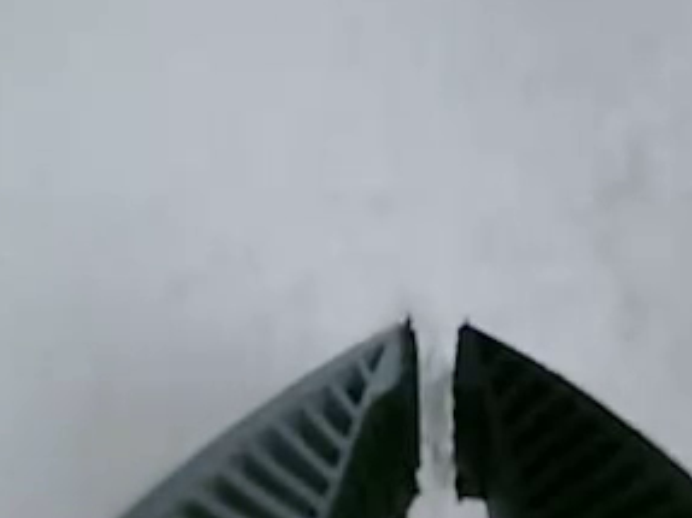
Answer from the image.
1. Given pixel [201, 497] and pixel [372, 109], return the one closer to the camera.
pixel [201, 497]
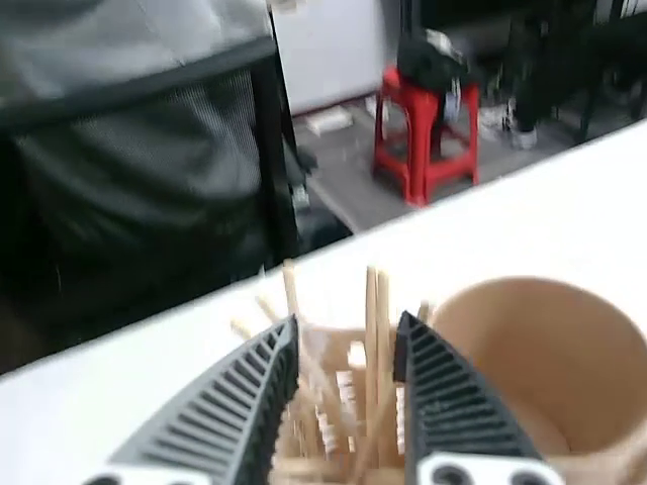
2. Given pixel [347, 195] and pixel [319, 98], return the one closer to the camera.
pixel [347, 195]
